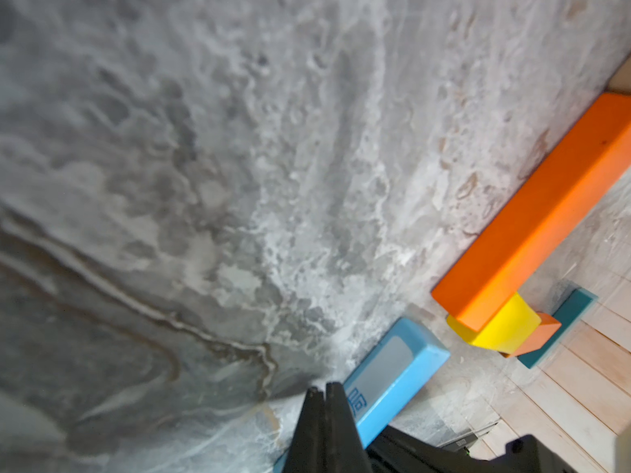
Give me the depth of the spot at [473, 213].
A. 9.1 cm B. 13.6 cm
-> A
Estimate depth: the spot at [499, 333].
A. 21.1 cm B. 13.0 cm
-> B
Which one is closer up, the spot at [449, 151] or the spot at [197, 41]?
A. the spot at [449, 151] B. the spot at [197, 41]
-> B
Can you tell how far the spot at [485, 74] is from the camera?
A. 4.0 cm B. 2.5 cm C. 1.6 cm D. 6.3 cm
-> D
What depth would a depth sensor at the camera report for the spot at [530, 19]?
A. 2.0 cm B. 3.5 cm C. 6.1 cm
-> C
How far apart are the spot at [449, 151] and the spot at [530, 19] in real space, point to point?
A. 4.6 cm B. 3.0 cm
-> B
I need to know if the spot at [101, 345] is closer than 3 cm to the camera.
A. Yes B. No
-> B
